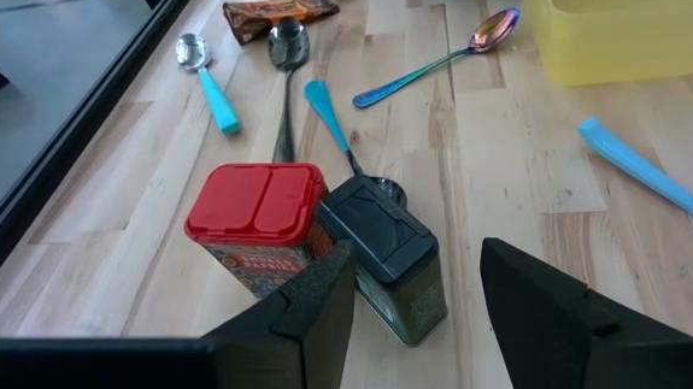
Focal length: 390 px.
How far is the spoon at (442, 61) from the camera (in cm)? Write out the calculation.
Actual size ≈ 16.5 cm
Edges: (364, 108), (519, 16)
Size in the image = √((519 − 364)² + (108 − 16)²) = 180 px
Depth = focal length × actual size / size in the image = 390 × 16.5 / 180 = 35.8 cm
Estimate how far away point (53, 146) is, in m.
0.360
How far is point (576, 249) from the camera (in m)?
0.231
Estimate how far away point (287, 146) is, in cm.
32.8
